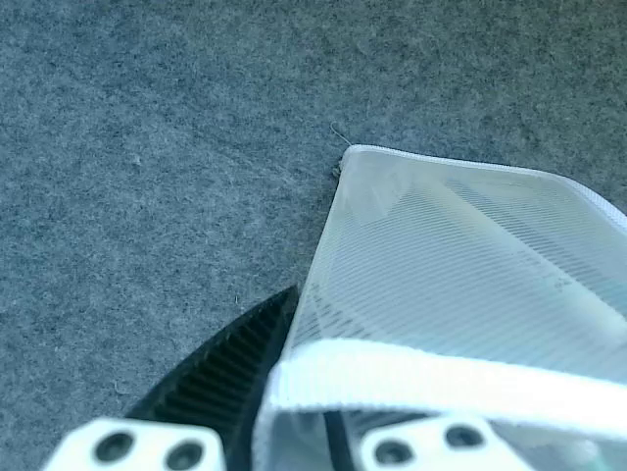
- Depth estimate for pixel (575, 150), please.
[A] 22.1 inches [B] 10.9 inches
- B
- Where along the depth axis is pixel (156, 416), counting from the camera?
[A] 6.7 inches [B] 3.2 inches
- B
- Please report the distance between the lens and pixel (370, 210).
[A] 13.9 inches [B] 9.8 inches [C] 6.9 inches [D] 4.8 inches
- B
